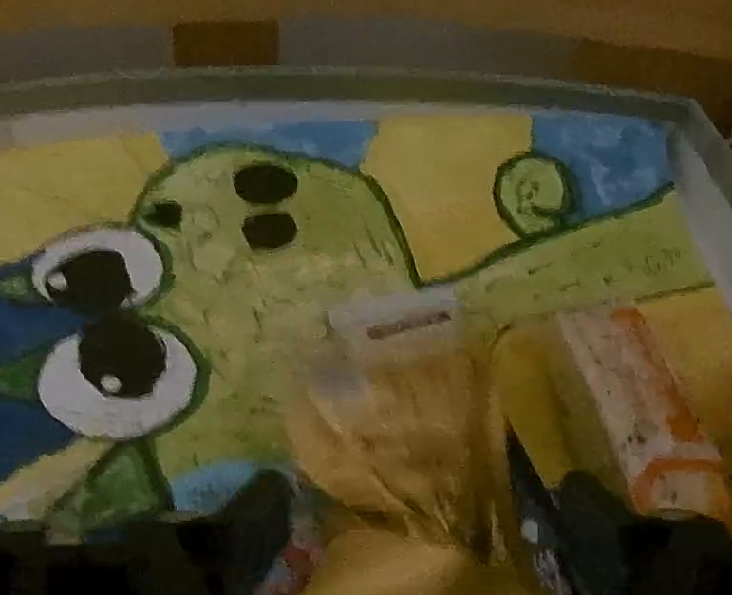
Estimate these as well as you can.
What is the depth value of point (x=114, y=269)? -> 247 millimeters
So how far away from us is point (x=597, y=529) in this picture? -> 110 millimeters
Depth to point (x=328, y=581), please. -> 136 millimeters
Report the depth value at point (x=50, y=232). -> 253 millimeters
am i right that point (x=163, y=157) is further from camera than point (x=628, y=338)
Answer yes or no. -> yes
Find the depth of point (x=410, y=9). -> 280 millimeters
